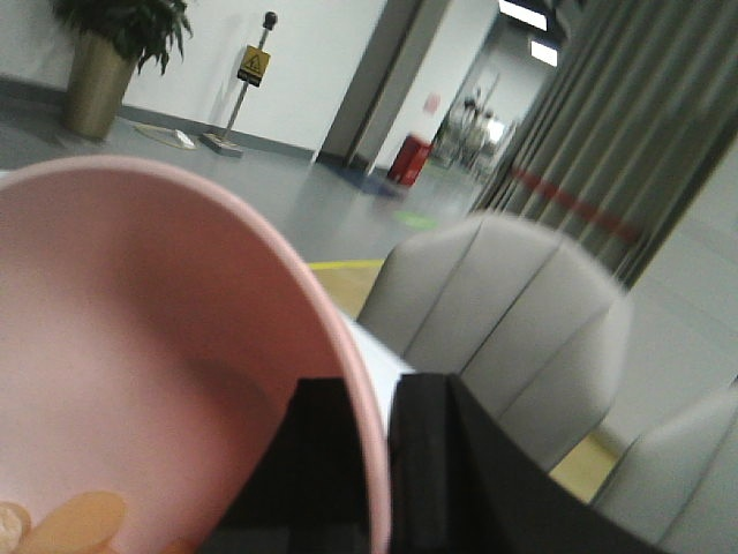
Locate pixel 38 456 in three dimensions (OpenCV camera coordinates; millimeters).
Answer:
(-85, 50, 148)

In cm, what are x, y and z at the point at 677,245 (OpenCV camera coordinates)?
(148.4, -8.7, 272.5)

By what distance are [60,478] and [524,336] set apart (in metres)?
1.033

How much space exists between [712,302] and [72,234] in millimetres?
3010

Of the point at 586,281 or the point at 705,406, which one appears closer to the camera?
the point at 705,406

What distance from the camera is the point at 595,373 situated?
96.8 centimetres

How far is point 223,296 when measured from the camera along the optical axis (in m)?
0.139

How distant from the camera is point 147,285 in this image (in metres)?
0.145

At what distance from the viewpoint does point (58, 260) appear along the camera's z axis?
0.137 metres

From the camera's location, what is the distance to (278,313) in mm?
127

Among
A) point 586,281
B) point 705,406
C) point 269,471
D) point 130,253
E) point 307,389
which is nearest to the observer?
point 269,471

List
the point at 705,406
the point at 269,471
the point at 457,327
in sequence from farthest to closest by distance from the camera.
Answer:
the point at 457,327 > the point at 705,406 > the point at 269,471

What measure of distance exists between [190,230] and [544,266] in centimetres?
108.3

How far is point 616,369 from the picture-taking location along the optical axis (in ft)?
3.161

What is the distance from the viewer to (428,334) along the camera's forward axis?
1.165 m

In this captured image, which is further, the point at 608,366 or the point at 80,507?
the point at 608,366

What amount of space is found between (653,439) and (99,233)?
0.934 m

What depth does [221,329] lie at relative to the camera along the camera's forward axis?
14.6 cm

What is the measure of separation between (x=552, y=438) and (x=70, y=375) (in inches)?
37.59

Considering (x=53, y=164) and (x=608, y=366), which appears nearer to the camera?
(x=53, y=164)

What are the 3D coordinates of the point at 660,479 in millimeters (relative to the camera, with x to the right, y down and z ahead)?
(450, 329, 875)

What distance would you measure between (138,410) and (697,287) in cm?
298.7

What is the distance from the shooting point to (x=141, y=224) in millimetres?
129
